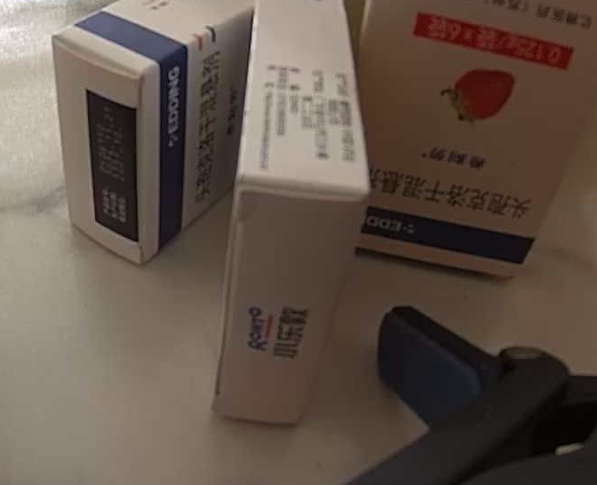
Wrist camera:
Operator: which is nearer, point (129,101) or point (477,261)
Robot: point (129,101)
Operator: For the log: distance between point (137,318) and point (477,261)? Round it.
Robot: 0.09m
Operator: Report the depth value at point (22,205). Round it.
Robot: 0.18m
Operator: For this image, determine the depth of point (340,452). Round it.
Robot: 0.14m
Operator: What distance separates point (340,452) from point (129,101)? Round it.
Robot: 0.09m
